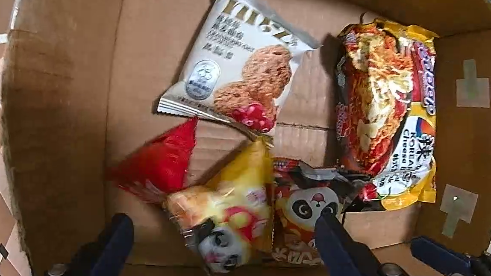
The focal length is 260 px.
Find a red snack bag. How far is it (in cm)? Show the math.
Position in the image: (157, 166)
Endpoints: (148, 141), (180, 189)
Apparent span = √((180 - 148)² + (189 - 141)²) = 58 px
Actual span ≈ 3.6 cm
Distance from the camera = focal length × actual span / apparent span = 260 × 3.6 / 58 = 16.1 cm
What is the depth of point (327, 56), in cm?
19.4
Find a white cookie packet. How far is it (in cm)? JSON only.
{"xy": [238, 70], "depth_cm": 15.6}
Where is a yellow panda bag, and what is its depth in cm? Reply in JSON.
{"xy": [225, 216], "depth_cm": 14.9}
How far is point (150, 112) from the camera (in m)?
0.177
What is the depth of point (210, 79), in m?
0.156
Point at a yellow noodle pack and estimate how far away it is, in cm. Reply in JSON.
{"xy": [387, 118], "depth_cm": 16.5}
